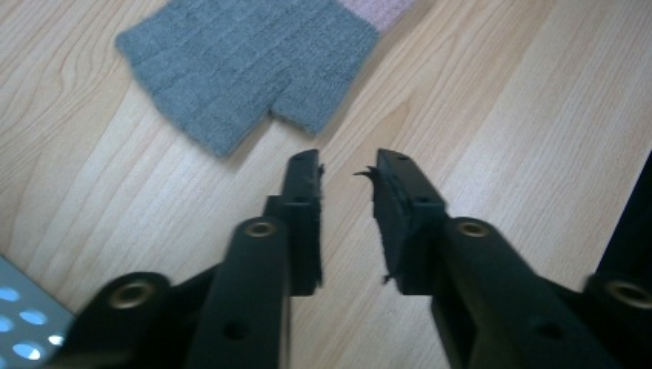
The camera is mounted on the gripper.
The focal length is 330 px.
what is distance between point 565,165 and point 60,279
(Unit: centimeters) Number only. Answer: 25.3
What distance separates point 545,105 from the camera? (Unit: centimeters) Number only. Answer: 17.9
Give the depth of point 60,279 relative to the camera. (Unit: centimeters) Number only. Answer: 15.2
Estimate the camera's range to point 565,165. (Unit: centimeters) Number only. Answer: 17.2
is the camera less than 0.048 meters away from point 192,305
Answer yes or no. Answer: No
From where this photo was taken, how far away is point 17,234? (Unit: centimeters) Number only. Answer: 15.6
